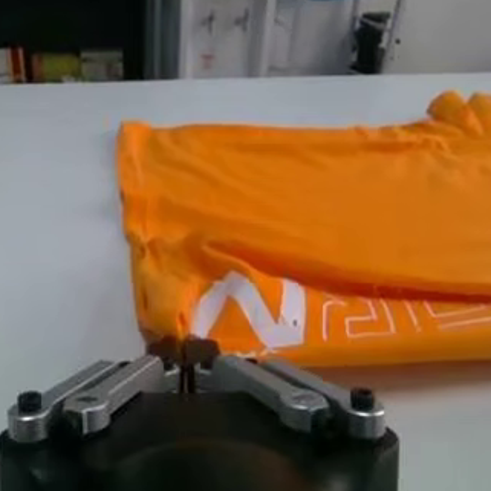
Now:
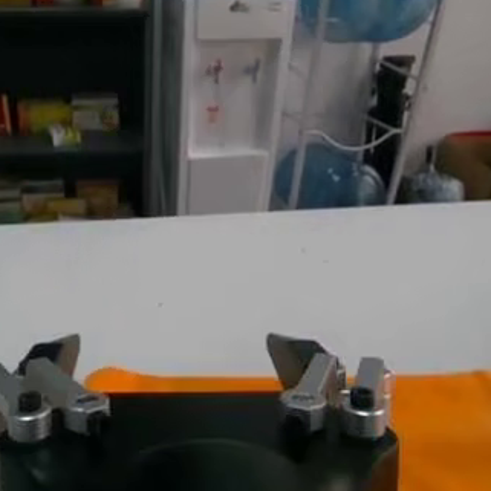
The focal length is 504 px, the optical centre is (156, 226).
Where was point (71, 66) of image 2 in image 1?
[79, 22]
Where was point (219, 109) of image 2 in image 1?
[213, 56]
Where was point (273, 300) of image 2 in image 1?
[241, 114]
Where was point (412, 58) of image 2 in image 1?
[387, 15]
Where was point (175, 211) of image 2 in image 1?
hidden
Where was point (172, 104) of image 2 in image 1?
[171, 53]
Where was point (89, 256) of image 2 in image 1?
[117, 97]
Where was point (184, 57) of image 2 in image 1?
[181, 7]
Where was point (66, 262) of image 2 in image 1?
[102, 99]
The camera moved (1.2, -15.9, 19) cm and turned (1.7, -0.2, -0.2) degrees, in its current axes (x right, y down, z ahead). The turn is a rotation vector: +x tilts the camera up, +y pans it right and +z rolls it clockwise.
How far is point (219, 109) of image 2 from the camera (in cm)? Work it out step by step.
In image 1: (213, 56)
Lens distortion: small
Corrected for the turn = (213, 56) rotated by (-1.7, 0.2, 0.2) degrees = (215, 73)
Parallax in y = 73 - 109 = -36 px
Pixels from centre = 73 - 226 = -153 px
Depth = (focal length * move down - pixels from centre * move ahead) / parallax = (504 * (-15.9) - (-153) * 19) / (-36) = (-8013.6 - (-2907)) / (-36) = -5106.6 / (-36) = 141.9 cm
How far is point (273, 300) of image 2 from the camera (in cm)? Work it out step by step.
In image 1: (241, 114)
Lens distortion: small
Corrected for the turn = (241, 114) rotated by (-1.7, 0.2, 0.2) degrees = (243, 130)
Parallax in y = 130 - 300 = -170 px
Pixels from centre = 130 - 226 = -96 px
Depth = (focal length * move down - pixels from centre * move ahead) / parallax = (504 * (-15.9) - (-96) * 19) / (-170) = (-8013.6 - (-1824)) / (-170) = -6189.6 / (-170) = 36.4 cm
